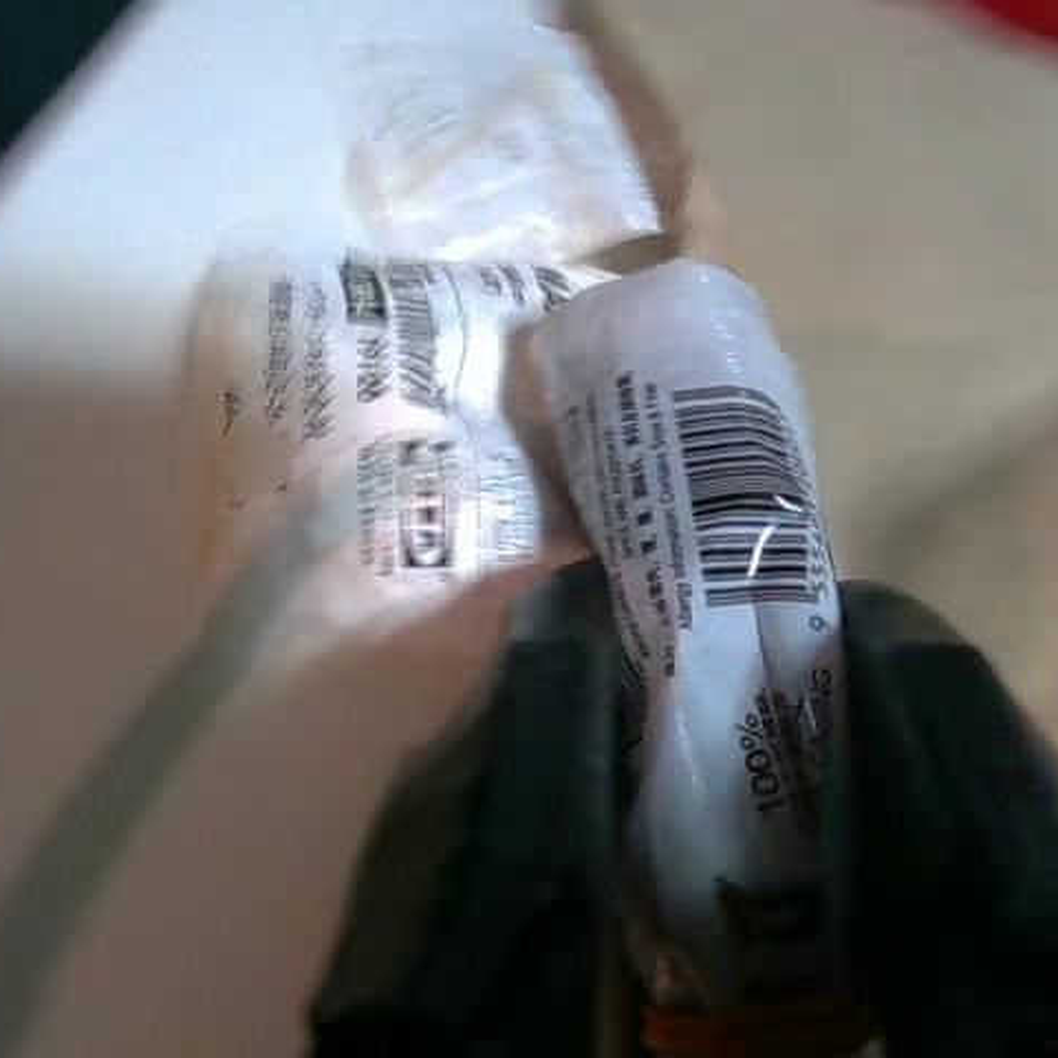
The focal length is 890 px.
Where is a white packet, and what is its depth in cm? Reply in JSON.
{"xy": [675, 391], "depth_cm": 9.4}
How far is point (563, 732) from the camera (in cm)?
6.3
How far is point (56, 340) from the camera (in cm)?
11.3
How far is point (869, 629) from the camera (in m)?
0.077
